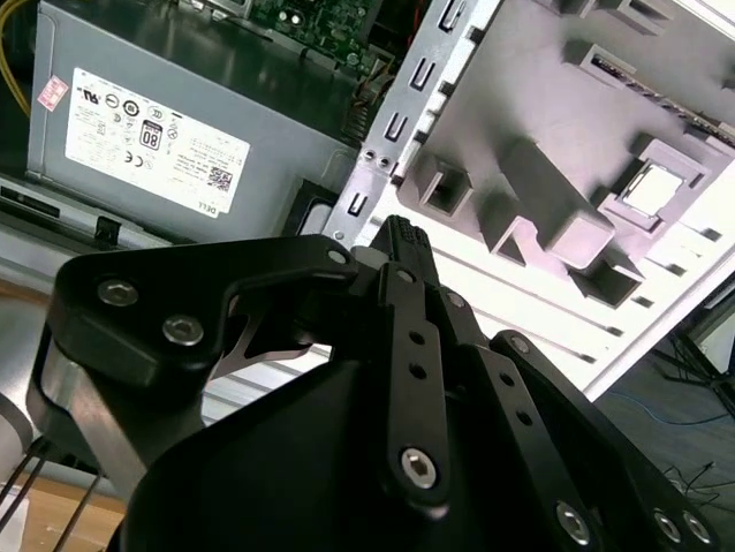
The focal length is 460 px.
**Question:** Along the viewing direction, how far away is the cpu at (652, 190)? I need it in inches. Roughly is fine.
**Answer:** 14 inches or so.

**Question:** What's the depth of the spot at (730, 426) in this frame? I need it in inches. Roughly is fine.
**Answer:** The depth is 69 inches.

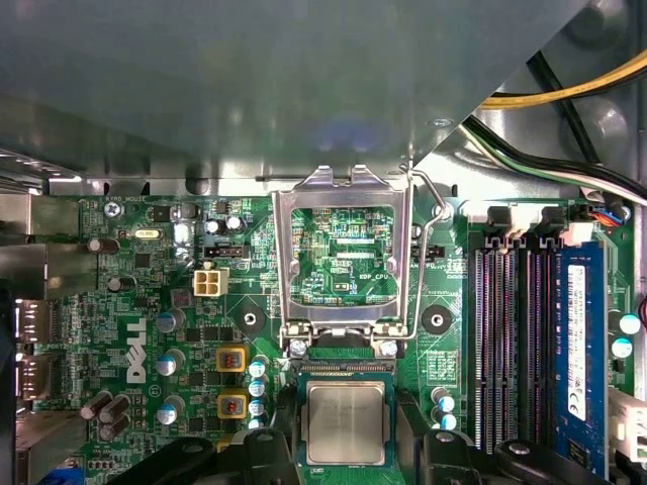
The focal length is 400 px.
**Question:** Along the viewing direction, how far away is the cpu at (345, 423)? I need it in inches. Roughly is fine.
**Answer:** 6 inches or so.

**Question:** What's the depth of the green motherboard at (152, 303) in this frame? I need it in inches. Roughly is fine.
**Answer:** The depth is 6 inches.

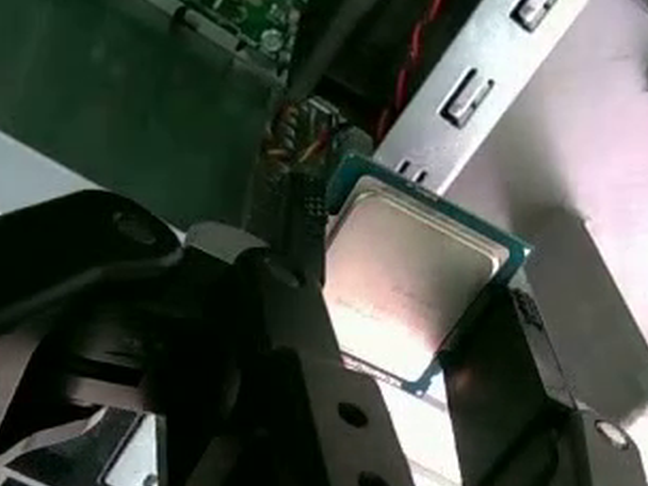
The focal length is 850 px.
**Question:** Along the viewing direction, how far away is the spot at (231, 276)? I need it in inches. Roughly is fine.
**Answer:** 4 inches or so.

**Question:** What's the depth of the spot at (297, 71) in this frame? I need it in inches. Roughly is fine.
**Answer:** The depth is 7 inches.

